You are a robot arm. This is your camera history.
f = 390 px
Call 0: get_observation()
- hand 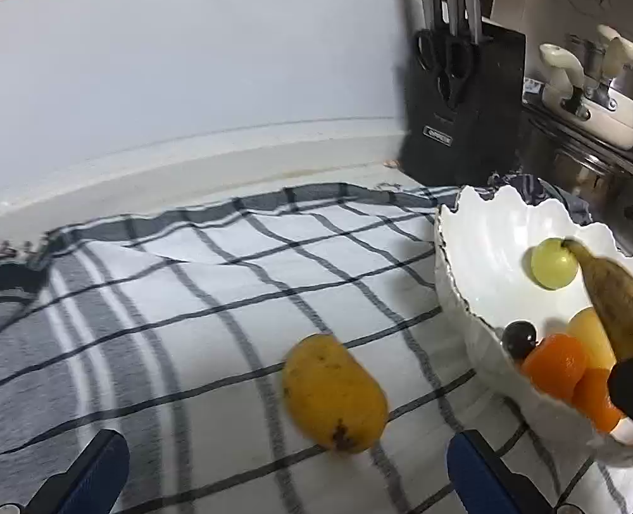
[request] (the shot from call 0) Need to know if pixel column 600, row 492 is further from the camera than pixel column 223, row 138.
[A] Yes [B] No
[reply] [B]
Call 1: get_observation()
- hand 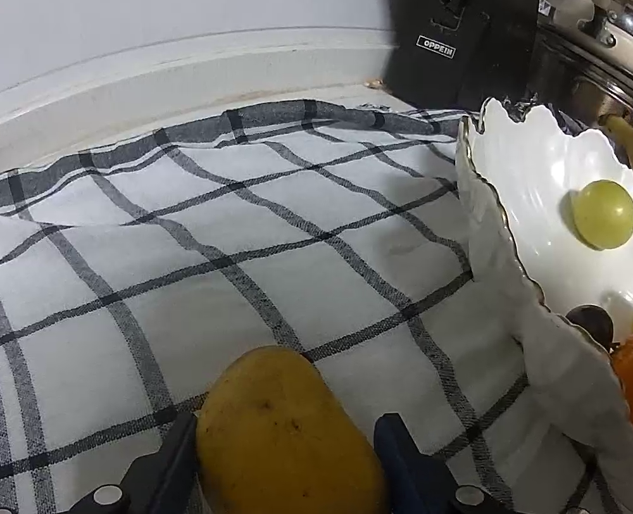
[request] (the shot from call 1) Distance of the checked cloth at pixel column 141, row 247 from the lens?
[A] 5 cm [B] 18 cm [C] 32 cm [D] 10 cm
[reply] [B]
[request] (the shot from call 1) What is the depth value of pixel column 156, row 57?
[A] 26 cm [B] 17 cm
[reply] [A]
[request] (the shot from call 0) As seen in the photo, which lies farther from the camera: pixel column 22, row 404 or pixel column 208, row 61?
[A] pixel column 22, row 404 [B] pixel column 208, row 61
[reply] [B]
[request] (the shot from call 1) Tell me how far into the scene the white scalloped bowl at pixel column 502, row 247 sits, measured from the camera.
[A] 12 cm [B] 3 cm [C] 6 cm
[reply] [A]
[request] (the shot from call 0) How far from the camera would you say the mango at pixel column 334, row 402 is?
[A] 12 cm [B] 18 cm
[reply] [B]
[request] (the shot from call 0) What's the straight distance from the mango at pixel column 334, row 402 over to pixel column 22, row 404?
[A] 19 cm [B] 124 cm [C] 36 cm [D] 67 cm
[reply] [A]
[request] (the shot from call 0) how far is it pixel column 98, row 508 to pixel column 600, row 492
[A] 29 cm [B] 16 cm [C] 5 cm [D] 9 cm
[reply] [A]
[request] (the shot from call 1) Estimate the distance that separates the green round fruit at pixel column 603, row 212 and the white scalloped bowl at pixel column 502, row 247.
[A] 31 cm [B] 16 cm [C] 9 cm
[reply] [B]
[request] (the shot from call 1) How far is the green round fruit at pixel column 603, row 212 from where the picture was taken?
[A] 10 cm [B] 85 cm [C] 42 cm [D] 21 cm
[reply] [D]
